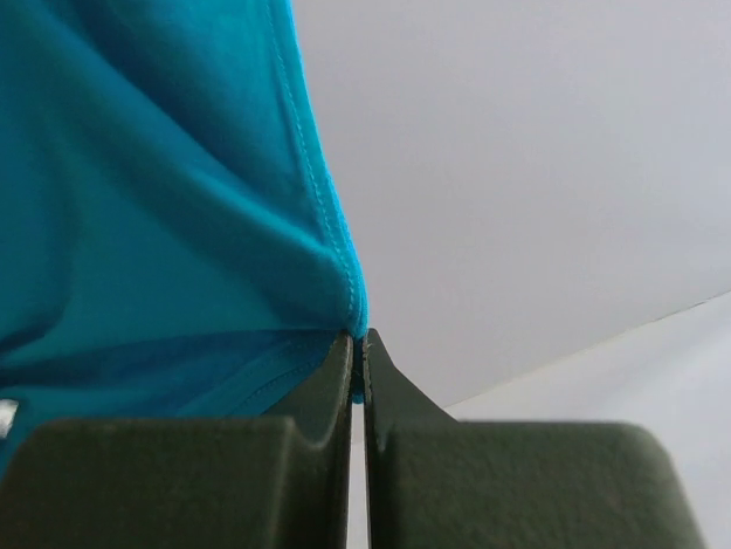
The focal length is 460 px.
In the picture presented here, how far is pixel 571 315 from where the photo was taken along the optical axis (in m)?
0.686

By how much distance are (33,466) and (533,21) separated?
0.700 m

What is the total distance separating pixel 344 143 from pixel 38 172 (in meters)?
0.533

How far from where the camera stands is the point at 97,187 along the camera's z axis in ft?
0.561

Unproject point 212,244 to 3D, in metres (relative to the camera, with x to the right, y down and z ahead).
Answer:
(-0.056, -0.011, 0.168)

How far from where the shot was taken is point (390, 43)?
630 millimetres

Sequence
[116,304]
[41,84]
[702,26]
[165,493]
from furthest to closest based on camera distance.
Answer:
[702,26] → [116,304] → [41,84] → [165,493]

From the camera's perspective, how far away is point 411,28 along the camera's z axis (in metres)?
0.619

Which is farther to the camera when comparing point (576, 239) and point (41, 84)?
point (576, 239)

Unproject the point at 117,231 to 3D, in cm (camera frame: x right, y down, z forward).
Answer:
(-9.5, -1.7, 17.5)

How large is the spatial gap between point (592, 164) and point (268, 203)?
23.27 inches

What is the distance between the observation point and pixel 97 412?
0.189 meters

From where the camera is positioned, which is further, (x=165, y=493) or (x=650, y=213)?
(x=650, y=213)

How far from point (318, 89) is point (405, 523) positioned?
693 millimetres

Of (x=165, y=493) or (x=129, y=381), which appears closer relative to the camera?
(x=165, y=493)

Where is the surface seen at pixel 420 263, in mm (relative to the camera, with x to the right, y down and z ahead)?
(84, -16, 707)

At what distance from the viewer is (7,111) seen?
167mm

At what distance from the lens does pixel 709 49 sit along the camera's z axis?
56.5cm

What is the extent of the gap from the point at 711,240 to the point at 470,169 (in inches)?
13.36

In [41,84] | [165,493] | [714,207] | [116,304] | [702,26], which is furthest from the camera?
[714,207]

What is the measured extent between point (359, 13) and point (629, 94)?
1.222 ft

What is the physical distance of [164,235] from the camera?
6.81 inches

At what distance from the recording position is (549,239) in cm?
66.3
